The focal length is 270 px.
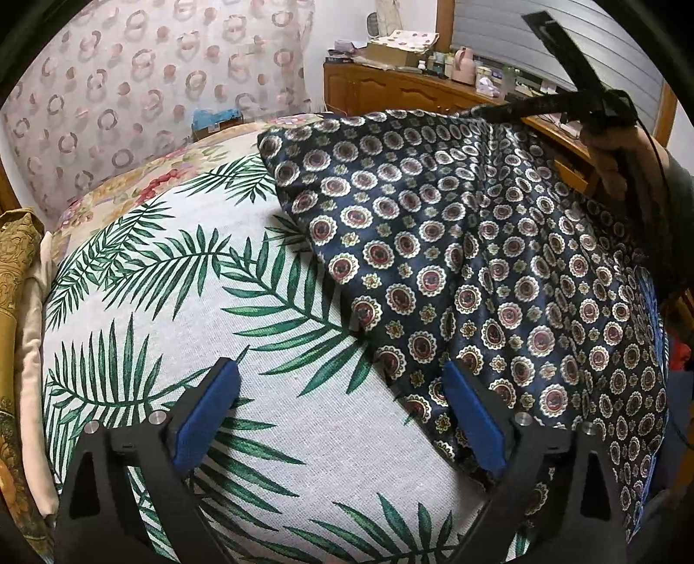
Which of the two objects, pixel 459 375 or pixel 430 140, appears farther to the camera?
pixel 430 140

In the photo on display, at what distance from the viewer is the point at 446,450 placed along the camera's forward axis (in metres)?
0.093

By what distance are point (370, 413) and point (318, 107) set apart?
7.198 feet

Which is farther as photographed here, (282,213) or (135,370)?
(282,213)

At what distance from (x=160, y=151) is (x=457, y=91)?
1.777 metres

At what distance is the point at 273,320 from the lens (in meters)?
0.133

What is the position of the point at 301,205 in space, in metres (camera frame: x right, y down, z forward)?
(-0.020, -0.046, 0.138)

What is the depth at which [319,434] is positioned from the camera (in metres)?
0.101

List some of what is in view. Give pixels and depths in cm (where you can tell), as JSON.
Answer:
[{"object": "patterned curtain", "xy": [152, 87]}, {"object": "palm-leaf cloth", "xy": [182, 313], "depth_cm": 13.4}, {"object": "dark navy garment", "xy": [456, 269], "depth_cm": 12.8}]

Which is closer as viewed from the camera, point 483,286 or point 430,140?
point 483,286

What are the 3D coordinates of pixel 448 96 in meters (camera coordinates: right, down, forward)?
(0.535, -0.961, 0.982)

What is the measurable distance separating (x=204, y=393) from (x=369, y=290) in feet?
0.266

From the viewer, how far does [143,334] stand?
0.406 feet

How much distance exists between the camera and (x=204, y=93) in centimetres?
120.6

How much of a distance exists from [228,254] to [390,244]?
10.0 centimetres

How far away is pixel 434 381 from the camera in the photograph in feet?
0.358

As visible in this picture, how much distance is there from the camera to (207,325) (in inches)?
5.10

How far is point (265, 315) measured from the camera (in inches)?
5.30
